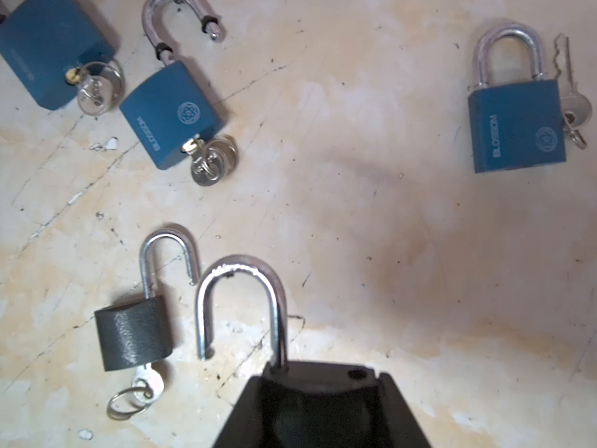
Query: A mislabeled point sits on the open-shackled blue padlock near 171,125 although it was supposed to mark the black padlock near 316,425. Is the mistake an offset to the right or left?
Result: Left
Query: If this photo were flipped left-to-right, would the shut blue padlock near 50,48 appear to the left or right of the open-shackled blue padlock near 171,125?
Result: Right
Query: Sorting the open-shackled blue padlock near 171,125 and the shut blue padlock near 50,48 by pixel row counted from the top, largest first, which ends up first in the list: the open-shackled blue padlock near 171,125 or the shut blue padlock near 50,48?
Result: The open-shackled blue padlock
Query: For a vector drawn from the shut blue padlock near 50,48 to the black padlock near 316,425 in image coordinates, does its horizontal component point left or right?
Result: Right
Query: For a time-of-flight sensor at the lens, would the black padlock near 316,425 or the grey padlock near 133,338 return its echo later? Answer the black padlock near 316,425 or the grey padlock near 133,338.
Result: The grey padlock
